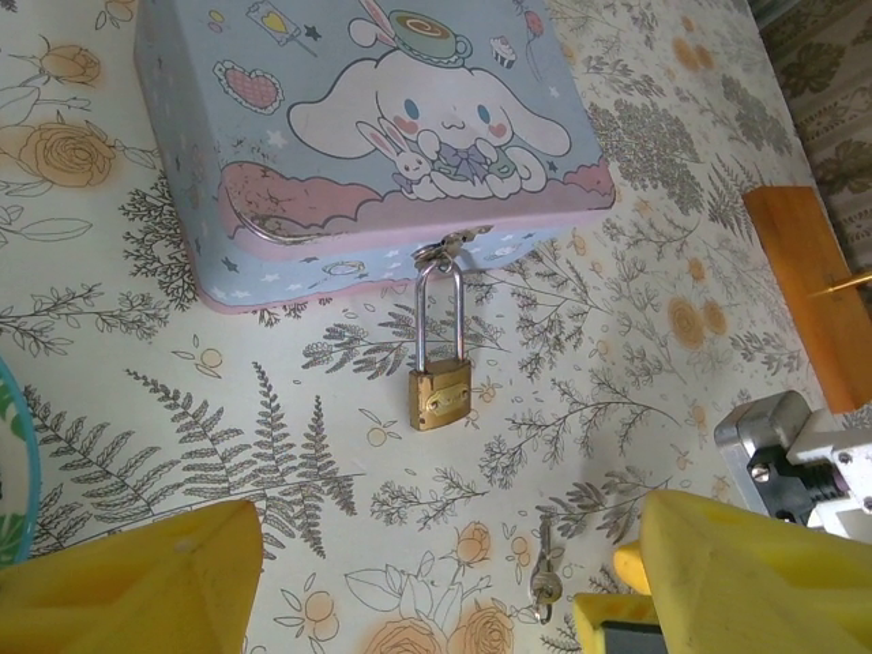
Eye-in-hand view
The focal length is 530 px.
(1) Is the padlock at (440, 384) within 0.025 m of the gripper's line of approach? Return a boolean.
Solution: false
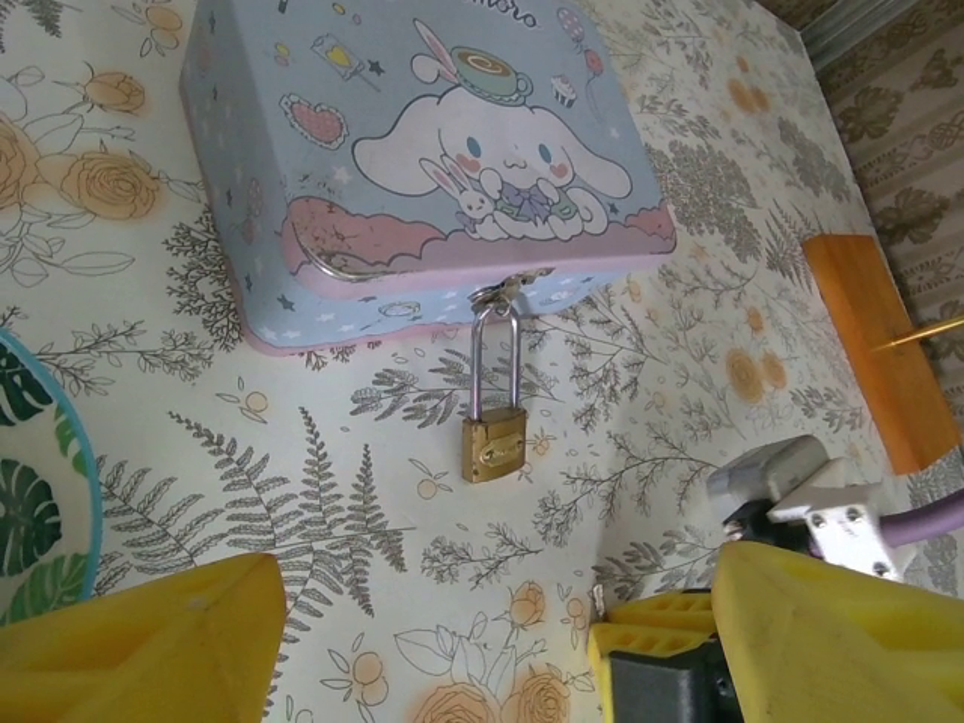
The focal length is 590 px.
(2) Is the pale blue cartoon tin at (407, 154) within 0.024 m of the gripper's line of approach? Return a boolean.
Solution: false
